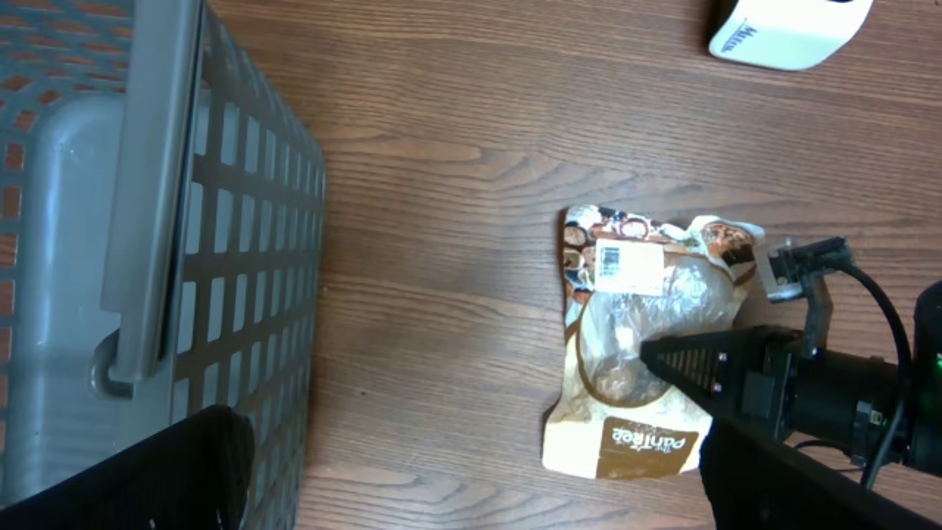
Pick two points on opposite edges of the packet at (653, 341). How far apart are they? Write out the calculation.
True size: about 21.2 cm
Edge pixels: (641, 476), (664, 224)
Size in the image = sqrt((664 - 641)^2 + (476 - 224)^2) = 253 px
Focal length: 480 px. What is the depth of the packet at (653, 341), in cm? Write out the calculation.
Distance from the camera = focal length * true size / size in the image = 480 * 21.2 / 253 = 40.2 cm
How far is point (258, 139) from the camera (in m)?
0.232
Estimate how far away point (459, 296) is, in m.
0.413
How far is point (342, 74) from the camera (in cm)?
41.0
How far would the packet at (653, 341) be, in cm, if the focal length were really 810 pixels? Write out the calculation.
Distance from the camera = focal length * true size / size in the image = 810 * 21.2 / 253 = 67.9 cm
